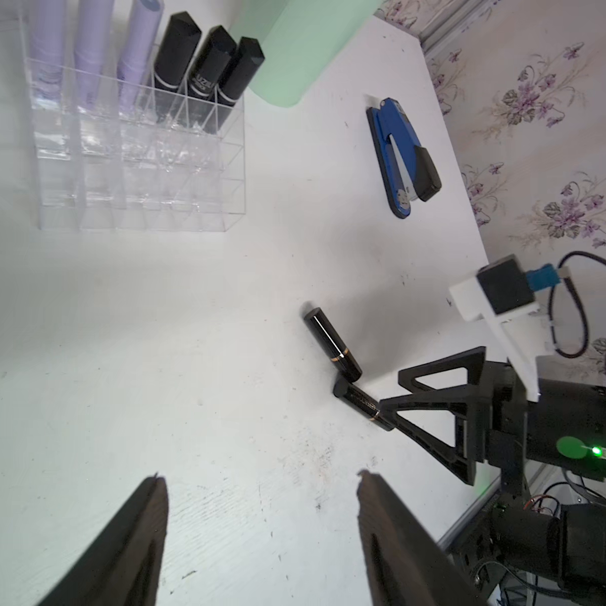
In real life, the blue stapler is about 13.6 cm long.
